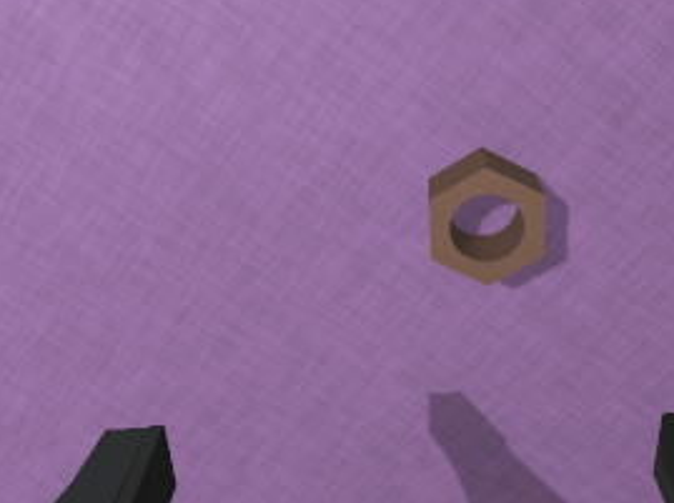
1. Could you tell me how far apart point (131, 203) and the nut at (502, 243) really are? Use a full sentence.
distance from point (131, 203) to the nut at (502, 243) is roughly 9.0 cm
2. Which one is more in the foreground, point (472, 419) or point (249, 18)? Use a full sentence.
In this photo, of point (472, 419) and point (249, 18), the one closer to the camera is point (249, 18).
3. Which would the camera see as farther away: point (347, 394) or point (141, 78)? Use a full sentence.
From the camera's viewpoint, the farther of point (347, 394) and point (141, 78) is point (347, 394).
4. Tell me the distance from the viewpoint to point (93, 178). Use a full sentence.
Point (93, 178) is at a depth of 18.4 cm.
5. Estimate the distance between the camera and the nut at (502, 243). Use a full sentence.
Along the camera's viewing axis, the nut at (502, 243) is 17.4 cm out.
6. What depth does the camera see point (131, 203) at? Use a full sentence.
The camera is separated from point (131, 203) by 18.6 cm.
